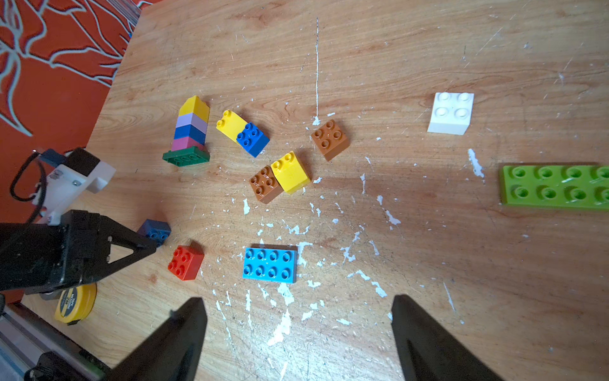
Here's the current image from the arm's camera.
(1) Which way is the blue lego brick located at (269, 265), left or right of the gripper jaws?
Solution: left
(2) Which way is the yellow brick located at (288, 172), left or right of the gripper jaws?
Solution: left
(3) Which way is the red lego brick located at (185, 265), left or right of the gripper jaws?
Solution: left
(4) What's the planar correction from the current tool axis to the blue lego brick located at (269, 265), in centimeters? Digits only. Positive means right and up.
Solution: [-3.3, -9.4]
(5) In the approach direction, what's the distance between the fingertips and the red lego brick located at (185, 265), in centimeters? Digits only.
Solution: 13.8
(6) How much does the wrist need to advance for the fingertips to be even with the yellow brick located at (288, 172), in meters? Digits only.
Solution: 0.166
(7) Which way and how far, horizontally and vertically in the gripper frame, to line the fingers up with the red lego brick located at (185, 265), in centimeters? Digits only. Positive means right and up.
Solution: [-14.6, -11.9]
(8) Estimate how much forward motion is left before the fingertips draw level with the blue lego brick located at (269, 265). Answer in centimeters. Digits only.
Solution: 11.5
